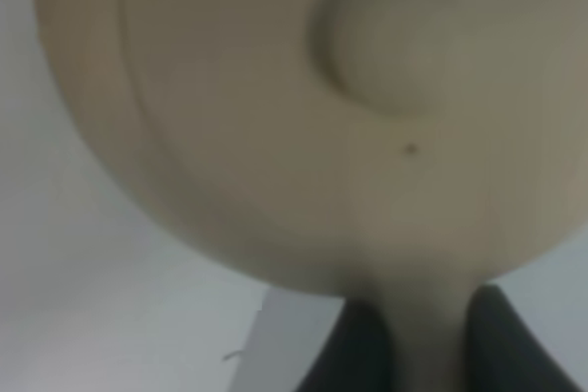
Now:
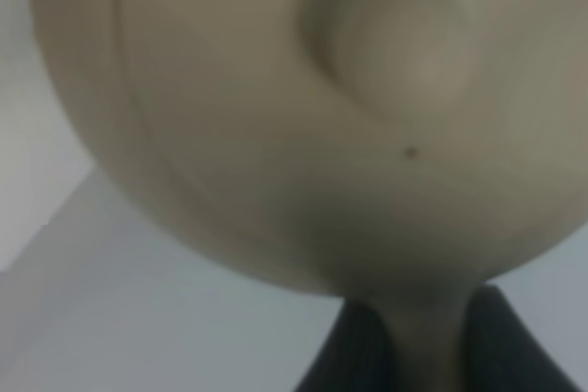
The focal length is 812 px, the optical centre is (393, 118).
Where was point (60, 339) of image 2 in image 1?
out of view
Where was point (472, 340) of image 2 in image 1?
on the gripper
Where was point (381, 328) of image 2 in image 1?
on the gripper
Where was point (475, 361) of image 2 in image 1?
on the gripper
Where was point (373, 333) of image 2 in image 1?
on the gripper
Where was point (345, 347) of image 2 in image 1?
on the gripper
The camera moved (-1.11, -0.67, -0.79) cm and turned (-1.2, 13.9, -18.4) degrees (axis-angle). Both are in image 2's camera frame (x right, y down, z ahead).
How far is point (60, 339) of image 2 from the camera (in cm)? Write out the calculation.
Same point in image 1: out of view, so can't triangulate
Depth by eye: about 28.2 cm
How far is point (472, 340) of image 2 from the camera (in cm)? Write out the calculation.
Same point in image 1: it moves with the camera, so can't triangulate
Depth by eye: about 10.1 cm
